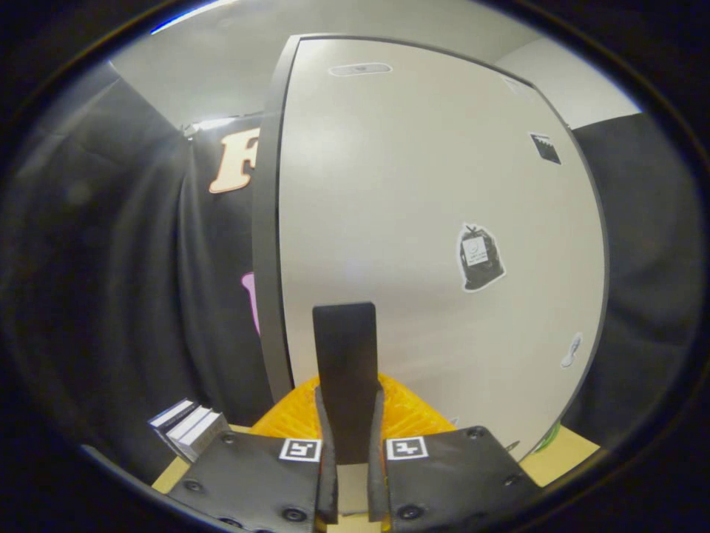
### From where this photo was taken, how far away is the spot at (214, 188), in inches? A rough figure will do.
24 in

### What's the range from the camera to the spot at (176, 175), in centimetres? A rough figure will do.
62 cm

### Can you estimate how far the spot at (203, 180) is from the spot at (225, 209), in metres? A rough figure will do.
0.18 m

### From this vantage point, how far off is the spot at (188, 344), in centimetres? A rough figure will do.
56 cm

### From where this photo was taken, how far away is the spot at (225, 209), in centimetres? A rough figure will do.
61 cm

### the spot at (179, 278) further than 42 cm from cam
Yes

